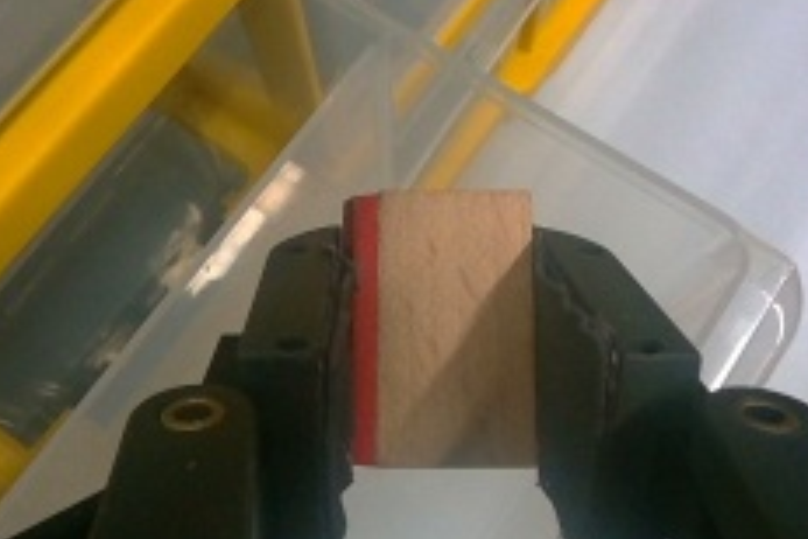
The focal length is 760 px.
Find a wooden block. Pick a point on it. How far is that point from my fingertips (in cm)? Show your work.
Where the fingertips would meet: pixel (428, 320), depth ≈ 11.4 cm
Wooden block: pixel (438, 243), depth ≈ 8.8 cm
Forward = object depth - fingertip depth = 8.8 - 11.4 = -2.6 cm
Right of the fingertips ≈ -0.1 cm
Down from the fingertips ≈ -1.1 cm
Total distance = √(forward² + right² + down²) = √((-2.6)² + (-0.1)² + (-1.1)²) = 2.8 cm
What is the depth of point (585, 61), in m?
0.344
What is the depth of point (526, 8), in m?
0.245
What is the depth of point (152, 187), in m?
0.216
